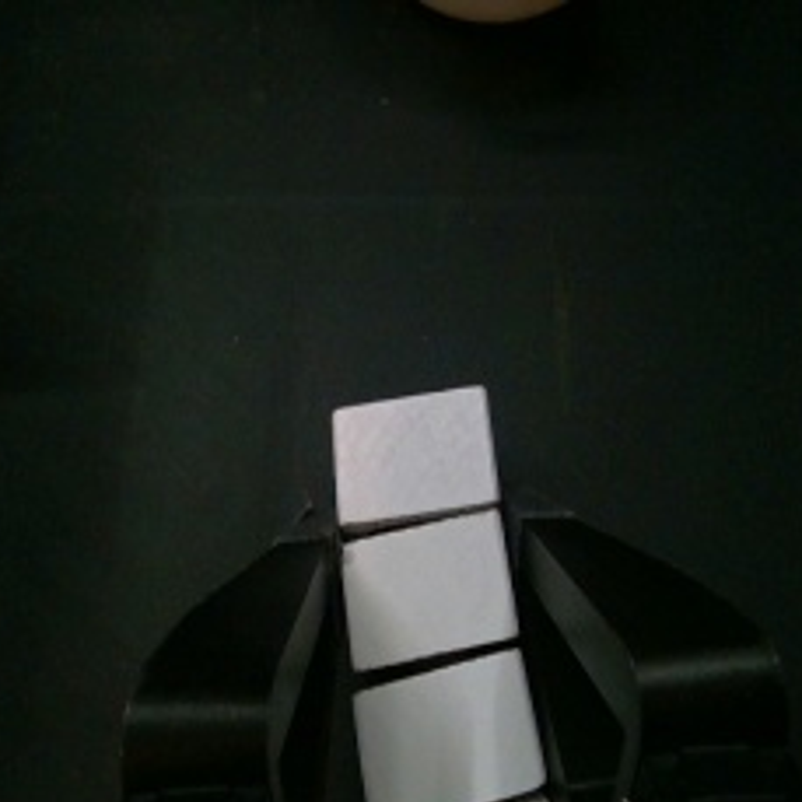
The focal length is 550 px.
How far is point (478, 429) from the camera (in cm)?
12.2
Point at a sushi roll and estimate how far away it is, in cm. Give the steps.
Location: (432, 597)
Edge pixels: (347, 607), (505, 573)
Span in the image = sqrt((505 - 347)^2 + (607 - 573)^2) = 162 px
Actual span ≈ 3.3 cm
Distance from the camera = focal length * actual span / span in the image = 550 * 3.3 / 162 = 11.2 cm
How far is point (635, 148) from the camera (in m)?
0.166
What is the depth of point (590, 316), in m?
0.156
